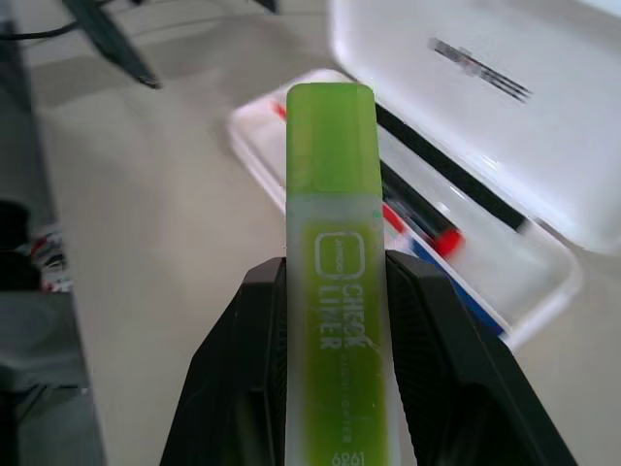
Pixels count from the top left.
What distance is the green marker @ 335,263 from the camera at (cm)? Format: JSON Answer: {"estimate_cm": 8.9}
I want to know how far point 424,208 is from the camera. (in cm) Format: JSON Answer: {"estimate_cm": 22.9}
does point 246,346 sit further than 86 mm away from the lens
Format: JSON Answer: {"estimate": false}
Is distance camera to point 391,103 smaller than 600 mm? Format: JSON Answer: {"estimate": true}
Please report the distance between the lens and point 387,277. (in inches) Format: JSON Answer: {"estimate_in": 3.5}
